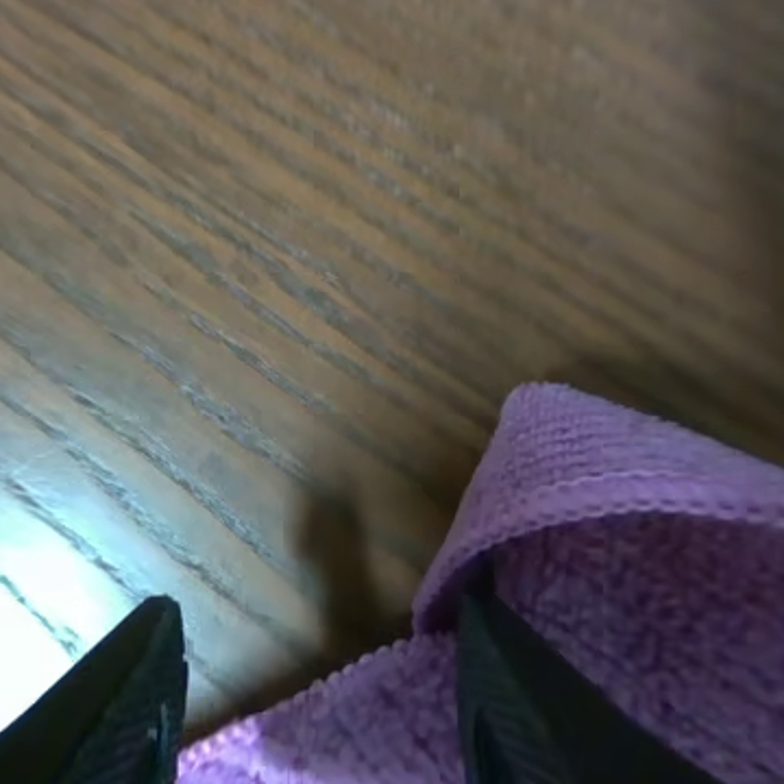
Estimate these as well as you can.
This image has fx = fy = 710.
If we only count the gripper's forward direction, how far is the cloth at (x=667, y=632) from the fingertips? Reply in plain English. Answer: Looking down the gripper's axis, the fingertips are behind the cloth at (x=667, y=632) by 1.2 centimetres.
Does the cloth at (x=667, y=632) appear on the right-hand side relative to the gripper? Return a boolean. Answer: true
